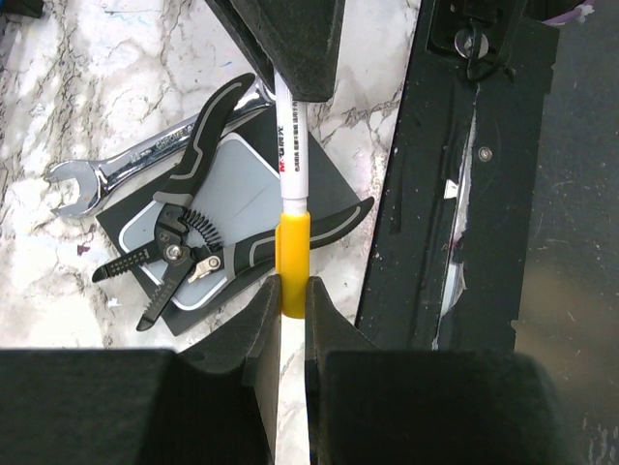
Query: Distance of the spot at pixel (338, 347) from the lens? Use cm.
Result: 8.1 cm.
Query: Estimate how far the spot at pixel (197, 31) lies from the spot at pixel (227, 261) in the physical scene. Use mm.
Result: 206 mm.
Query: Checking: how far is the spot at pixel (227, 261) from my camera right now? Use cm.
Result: 22.8 cm.
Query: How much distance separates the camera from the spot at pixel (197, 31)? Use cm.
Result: 31.0 cm.
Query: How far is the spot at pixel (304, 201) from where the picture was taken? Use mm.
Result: 133 mm.
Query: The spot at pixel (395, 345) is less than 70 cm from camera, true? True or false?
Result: True.
